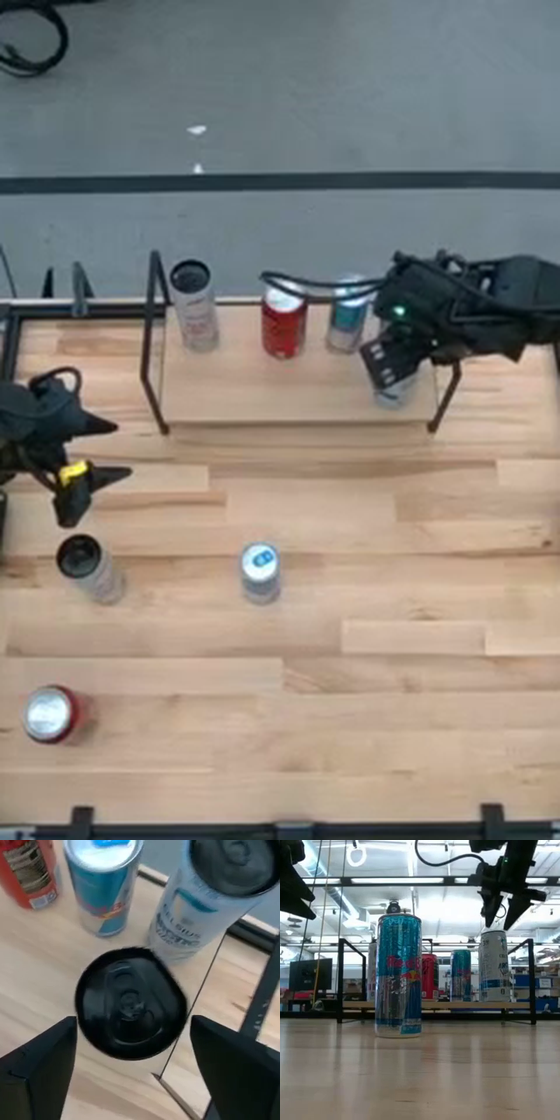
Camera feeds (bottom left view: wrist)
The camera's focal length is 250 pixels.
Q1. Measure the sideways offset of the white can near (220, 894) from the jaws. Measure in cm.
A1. Around 4.7 cm right.

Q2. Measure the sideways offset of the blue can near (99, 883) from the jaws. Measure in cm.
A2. Around 2.1 cm left.

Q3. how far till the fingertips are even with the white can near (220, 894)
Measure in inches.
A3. Roughly 1.8 in ahead of the tips.

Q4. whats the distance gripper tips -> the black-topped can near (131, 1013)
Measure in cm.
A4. 0.9 cm, roughly.

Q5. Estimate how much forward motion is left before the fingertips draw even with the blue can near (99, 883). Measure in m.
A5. Around 0.087 m to go.

